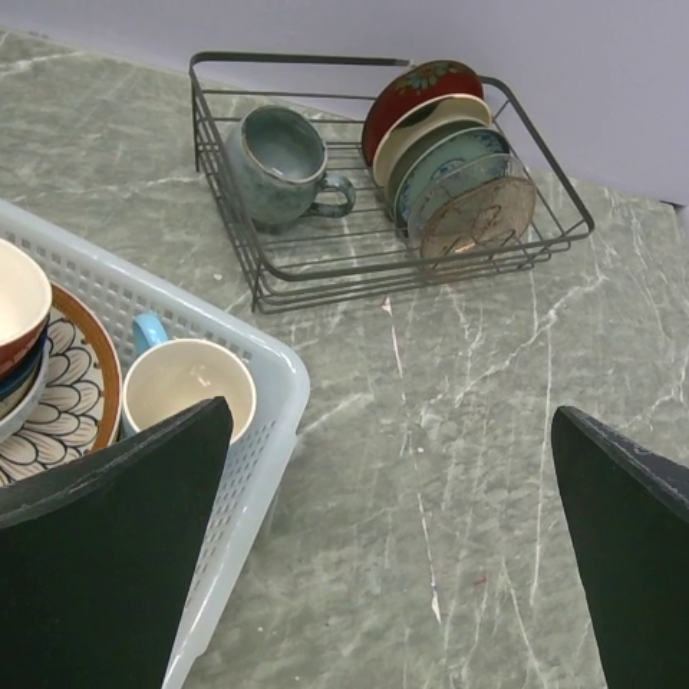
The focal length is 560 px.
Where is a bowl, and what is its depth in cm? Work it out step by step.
Pixel: (439, 78)
Edge pixels: (362, 134), (470, 69)
Size in pixels = √((470 - 362)² + (134 - 69)²) = 126 px
Physical size ≈ 13.6 cm
Distance from the camera = focal length × physical size / size in pixels = 560 × 13.6 / 126 = 60.4 cm
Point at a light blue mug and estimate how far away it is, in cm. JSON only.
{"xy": [175, 373], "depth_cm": 39.3}
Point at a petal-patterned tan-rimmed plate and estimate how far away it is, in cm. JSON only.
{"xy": [73, 422], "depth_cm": 36.9}
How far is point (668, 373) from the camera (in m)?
0.76
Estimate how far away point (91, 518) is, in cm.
8.7
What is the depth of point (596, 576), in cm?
11.3
